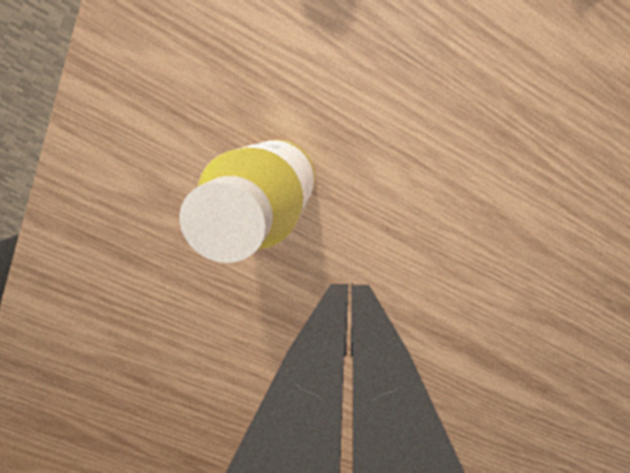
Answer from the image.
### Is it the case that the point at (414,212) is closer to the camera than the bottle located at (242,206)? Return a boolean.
false

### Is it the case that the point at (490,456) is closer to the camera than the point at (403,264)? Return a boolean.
false

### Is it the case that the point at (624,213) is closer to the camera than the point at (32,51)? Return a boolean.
true

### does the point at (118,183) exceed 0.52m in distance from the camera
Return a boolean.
false

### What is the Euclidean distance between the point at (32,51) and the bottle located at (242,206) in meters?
roughly 1.340m

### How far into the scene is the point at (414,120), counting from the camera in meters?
roughly 0.217m

